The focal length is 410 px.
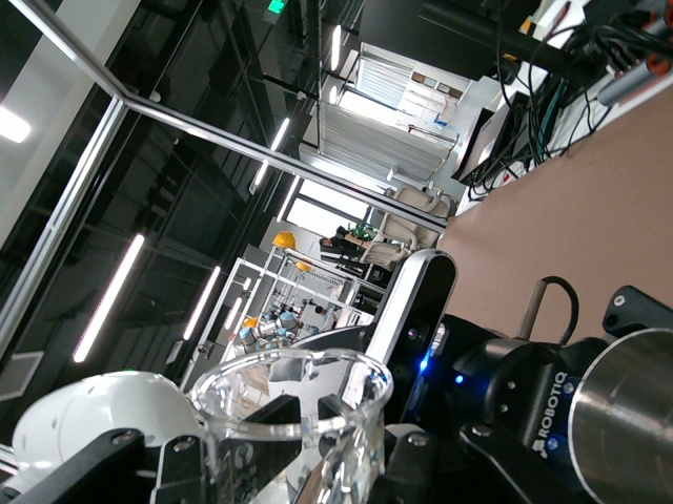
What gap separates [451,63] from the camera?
942 mm

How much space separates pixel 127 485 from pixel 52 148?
289.7 cm

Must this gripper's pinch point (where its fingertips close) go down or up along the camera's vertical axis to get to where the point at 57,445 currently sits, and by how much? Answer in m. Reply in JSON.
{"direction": "down", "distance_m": 0.110}

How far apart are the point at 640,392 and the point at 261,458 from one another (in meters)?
0.13

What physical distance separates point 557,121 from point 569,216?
319 mm

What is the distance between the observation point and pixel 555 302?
519 millimetres

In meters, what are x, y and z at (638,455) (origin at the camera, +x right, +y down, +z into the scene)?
(0.092, 0.062, 0.124)

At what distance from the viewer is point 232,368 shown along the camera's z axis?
13.3cm

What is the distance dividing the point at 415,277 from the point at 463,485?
4.67 inches

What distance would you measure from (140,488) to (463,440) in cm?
8.0

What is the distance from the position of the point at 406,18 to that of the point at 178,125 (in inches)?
32.44

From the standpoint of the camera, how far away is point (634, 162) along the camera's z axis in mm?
478

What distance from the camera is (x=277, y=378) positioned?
0.466 feet

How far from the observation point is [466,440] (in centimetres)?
10.2

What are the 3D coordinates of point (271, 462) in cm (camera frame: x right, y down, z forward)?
(-1.6, 5.0, 9.6)

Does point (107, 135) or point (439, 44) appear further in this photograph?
point (107, 135)

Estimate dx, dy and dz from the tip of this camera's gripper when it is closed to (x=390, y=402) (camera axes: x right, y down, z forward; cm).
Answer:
(3.6, 1.4, 3.7)

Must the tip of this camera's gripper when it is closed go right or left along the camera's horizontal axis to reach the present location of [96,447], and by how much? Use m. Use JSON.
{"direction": "left", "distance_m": 0.046}

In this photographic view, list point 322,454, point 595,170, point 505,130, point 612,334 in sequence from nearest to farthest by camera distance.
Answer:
point 322,454, point 612,334, point 595,170, point 505,130

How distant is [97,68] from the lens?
111.4cm

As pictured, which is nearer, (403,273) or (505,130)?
(403,273)

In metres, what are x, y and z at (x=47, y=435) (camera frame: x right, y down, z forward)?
(-0.262, 0.164, 0.363)

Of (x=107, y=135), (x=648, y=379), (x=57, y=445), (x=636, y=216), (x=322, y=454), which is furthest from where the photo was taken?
(x=107, y=135)

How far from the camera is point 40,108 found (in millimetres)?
2285

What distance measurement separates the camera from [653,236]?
1.305ft

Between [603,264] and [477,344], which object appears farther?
[603,264]

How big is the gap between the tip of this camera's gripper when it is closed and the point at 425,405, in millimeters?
72
